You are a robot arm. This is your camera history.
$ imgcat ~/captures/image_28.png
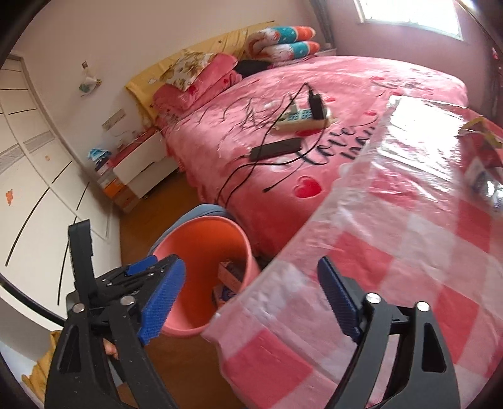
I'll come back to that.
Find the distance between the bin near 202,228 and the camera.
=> Roughly 14.4 inches from the viewpoint.
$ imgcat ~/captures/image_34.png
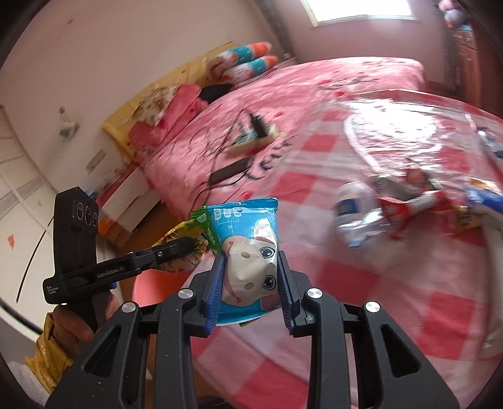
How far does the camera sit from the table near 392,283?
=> The table near 392,283 sits about 5.0 inches away.
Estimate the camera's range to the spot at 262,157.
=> Maybe 21.8 inches.
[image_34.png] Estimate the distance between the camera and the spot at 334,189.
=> Somewhere near 9.0 inches.
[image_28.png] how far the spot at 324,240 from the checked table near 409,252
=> Close to 3.3 inches.
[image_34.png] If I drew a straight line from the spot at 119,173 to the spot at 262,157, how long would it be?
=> They're about 71.5 inches apart.
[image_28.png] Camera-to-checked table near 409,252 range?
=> The checked table near 409,252 sits about 5.0 inches away.
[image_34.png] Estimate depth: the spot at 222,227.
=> It's roughly 5.1 inches from the lens.
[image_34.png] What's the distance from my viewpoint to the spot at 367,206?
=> I'd say 6.5 inches.
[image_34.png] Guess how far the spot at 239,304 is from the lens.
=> That's 4.0 inches.
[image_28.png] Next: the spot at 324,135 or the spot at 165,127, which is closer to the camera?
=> I'd say the spot at 324,135.
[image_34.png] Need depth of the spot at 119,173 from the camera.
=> About 65.2 inches from the camera.
